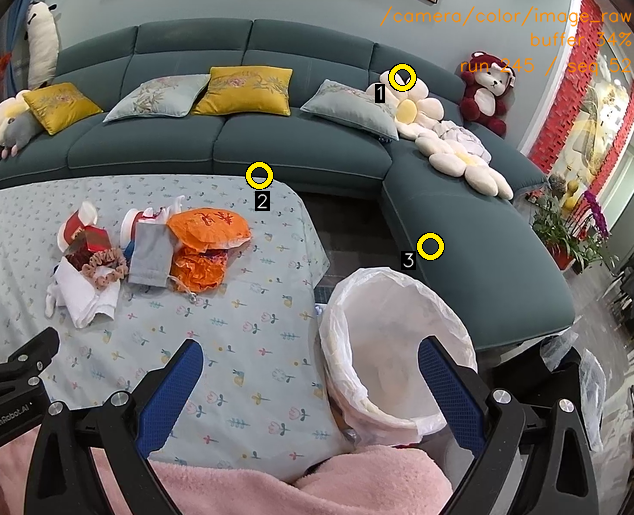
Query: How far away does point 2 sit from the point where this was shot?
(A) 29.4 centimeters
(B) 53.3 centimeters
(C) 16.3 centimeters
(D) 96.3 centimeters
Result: D
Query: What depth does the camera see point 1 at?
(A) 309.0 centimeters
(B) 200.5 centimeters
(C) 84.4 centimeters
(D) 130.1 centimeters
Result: D
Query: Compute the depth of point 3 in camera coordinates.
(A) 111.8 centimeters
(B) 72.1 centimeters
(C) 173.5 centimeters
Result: B
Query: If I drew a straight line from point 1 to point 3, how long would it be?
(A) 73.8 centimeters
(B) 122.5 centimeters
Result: B
